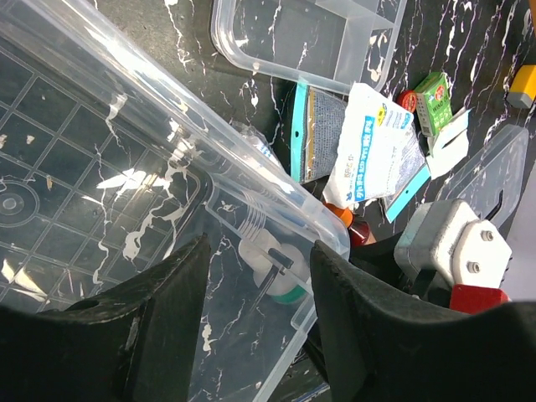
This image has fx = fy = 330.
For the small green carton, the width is 0.036 m.
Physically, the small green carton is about 0.064 m in length.
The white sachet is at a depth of 0.270 m.
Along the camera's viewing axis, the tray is 0.233 m out.
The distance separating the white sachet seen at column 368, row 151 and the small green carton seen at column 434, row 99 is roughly 0.120 m.
